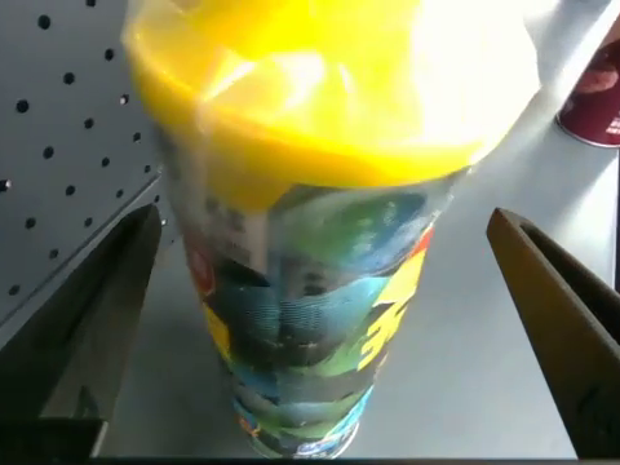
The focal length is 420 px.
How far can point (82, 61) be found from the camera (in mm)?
198

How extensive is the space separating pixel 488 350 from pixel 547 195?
0.509 ft

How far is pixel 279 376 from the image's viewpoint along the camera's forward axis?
117 millimetres

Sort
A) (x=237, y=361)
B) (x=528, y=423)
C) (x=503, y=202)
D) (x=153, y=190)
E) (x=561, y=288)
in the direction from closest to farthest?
1. (x=561, y=288)
2. (x=237, y=361)
3. (x=528, y=423)
4. (x=153, y=190)
5. (x=503, y=202)

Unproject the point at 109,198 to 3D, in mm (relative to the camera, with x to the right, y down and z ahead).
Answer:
(-116, -20, 242)

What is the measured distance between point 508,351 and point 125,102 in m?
0.261

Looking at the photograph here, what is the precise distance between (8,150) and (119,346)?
0.138 metres

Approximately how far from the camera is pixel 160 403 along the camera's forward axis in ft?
0.749

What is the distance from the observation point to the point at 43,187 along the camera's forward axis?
201 millimetres

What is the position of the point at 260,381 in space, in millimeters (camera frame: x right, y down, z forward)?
(-15, 44, 123)

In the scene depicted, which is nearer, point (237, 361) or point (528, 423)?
point (237, 361)

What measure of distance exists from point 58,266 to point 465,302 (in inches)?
9.52

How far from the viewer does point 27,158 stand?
0.189 m

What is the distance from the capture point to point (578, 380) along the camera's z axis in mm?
88

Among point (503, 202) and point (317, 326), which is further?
point (503, 202)

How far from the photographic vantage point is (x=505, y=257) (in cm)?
11.8

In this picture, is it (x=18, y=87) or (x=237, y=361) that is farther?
(x=18, y=87)

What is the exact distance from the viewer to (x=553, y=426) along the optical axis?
224mm

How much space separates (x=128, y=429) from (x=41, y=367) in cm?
17.5

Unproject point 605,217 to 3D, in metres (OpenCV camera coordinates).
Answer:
(0.222, -0.011, 0.325)

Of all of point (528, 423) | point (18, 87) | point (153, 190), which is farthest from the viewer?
point (153, 190)

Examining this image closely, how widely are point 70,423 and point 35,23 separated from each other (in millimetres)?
178

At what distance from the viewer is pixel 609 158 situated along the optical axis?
1.223 ft
